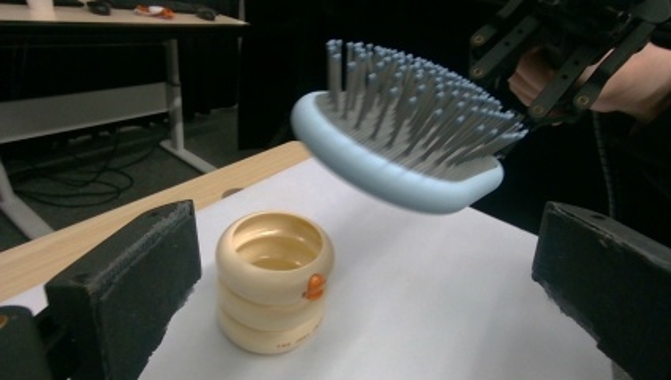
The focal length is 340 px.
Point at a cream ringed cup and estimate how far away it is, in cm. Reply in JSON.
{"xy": [272, 288], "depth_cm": 26.1}
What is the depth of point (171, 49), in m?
1.584
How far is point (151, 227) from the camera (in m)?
0.071
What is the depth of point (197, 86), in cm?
216.0
